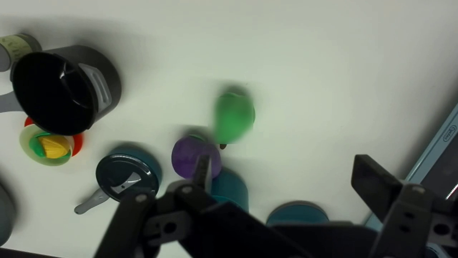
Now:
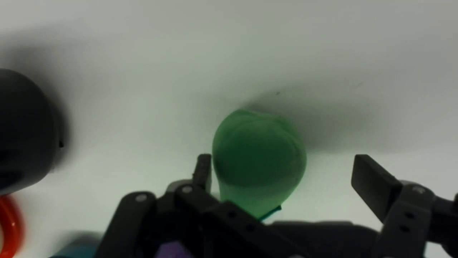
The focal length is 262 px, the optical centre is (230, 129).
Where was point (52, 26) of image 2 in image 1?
[117, 22]
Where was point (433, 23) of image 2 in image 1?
[316, 66]
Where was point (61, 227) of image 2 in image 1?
[111, 138]
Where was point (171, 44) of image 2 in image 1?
[194, 49]
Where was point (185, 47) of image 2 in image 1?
[202, 52]
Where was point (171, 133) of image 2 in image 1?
[188, 95]
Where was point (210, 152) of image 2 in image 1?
[208, 107]
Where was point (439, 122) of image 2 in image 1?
[311, 106]
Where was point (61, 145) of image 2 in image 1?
[116, 93]
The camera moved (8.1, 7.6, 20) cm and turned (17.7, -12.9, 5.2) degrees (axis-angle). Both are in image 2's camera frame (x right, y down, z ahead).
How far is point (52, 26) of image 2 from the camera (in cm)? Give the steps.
Match in image 1: (117, 22)
Lens distortion: small
With the camera's turn undone = (117, 22) rotated by (-17.7, 12.9, -5.2) degrees = (182, 119)
Disparity in x = 182 − 52 = 130 px
Pixels from centre = 182 − 230 = -48 px
Depth = (focal length × move right − pixels from centre × move ahead) / disparity = (262 × 8.1 − (-48) × 20) / 130 = (2122.2 − (-960)) / 130 = 3082.2 / 130 = 23.7 cm
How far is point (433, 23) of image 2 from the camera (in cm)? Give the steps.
Match in image 1: (316, 66)
Lens distortion: small
With the camera's turn undone = (316, 66) rotated by (-17.7, 12.9, -5.2) degrees = (381, 135)
Disparity in y = 135 − 23 = 112 px
Pixels from centre = 135 − 129 = 6 px
Depth = (focal length × move down − pixels from centre × move ahead) / disparity = (262 × 7.6 − 6 × 20) / 112 = (1991.2 − 120) / 112 = 1871.2 / 112 = 16.7 cm
